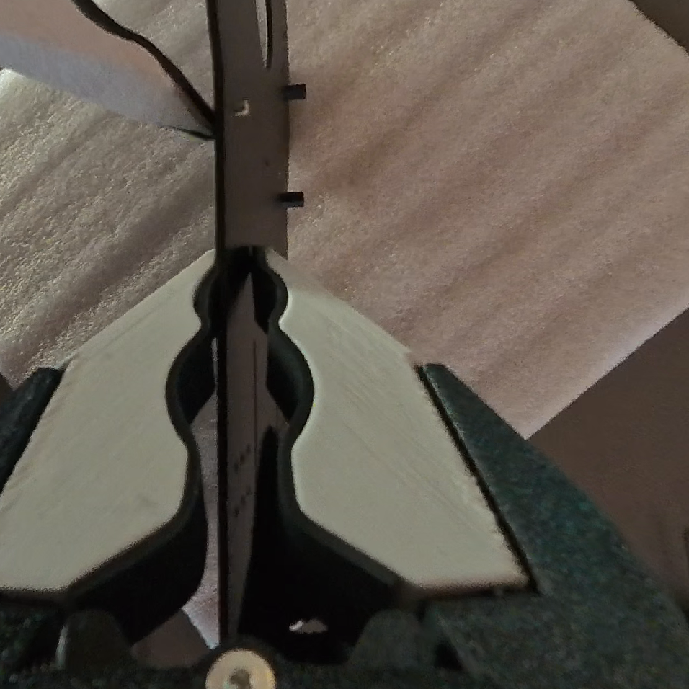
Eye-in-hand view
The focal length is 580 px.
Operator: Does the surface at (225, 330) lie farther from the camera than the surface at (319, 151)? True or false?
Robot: false
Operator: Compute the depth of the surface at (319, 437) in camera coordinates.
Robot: around 0.083m
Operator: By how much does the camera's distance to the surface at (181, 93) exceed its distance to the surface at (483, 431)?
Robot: around 0.028m
